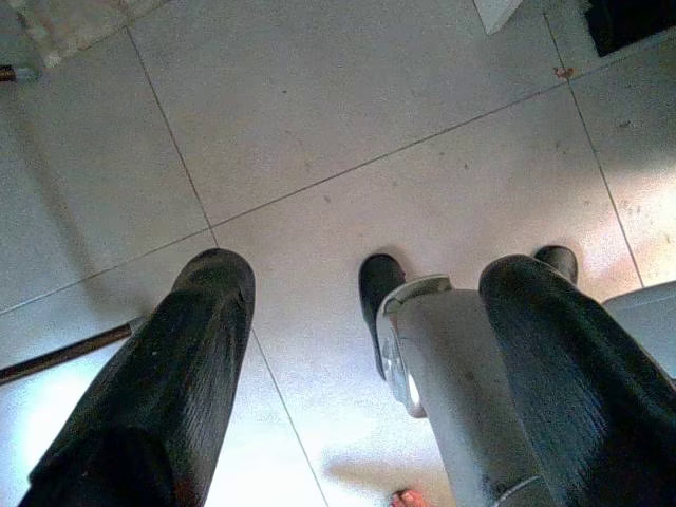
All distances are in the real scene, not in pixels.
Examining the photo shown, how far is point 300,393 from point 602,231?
0.500 m

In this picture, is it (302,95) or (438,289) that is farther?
(302,95)

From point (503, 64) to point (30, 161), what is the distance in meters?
0.695

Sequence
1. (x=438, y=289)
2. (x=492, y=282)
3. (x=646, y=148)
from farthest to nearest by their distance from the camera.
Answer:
1. (x=646, y=148)
2. (x=438, y=289)
3. (x=492, y=282)

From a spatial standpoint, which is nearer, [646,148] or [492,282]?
[492,282]

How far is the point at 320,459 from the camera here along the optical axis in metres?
0.656

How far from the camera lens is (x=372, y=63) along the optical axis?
1.992 ft

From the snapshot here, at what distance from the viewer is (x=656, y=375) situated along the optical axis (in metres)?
0.062

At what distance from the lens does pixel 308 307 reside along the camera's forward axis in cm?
63.6

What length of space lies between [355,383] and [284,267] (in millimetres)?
203

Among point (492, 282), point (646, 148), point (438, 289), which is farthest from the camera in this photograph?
point (646, 148)

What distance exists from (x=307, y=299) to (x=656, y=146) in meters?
0.541

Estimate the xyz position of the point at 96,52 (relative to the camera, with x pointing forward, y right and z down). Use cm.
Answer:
(61.5, -35.1, -28.6)

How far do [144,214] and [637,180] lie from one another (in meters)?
0.712

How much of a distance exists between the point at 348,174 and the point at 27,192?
47.2 centimetres

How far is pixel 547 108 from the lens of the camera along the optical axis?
606 mm

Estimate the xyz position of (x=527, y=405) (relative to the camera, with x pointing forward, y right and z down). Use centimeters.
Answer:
(8.4, 3.6, 3.0)

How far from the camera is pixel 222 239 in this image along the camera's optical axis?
63.1cm

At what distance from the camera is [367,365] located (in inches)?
25.25

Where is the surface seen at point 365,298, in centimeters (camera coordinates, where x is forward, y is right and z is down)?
(60.7, 3.4, 6.5)

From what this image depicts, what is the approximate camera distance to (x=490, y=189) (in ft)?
2.020

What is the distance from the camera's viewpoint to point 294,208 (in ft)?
2.051

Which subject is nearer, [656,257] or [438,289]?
[438,289]
